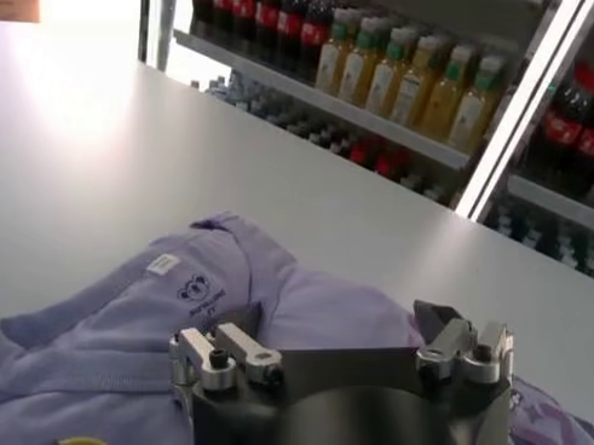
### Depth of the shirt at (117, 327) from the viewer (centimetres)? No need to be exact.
It's about 19 centimeters away.

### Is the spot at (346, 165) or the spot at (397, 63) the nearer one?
The spot at (346, 165) is closest.

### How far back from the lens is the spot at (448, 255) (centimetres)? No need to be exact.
That's 34 centimeters.

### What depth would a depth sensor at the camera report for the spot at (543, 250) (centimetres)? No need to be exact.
94 centimeters from the camera.

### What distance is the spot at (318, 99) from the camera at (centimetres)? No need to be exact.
Estimated at 101 centimeters.

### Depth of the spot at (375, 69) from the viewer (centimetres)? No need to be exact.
Maybe 95 centimeters.

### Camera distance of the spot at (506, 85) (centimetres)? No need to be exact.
Somewhere near 85 centimeters.

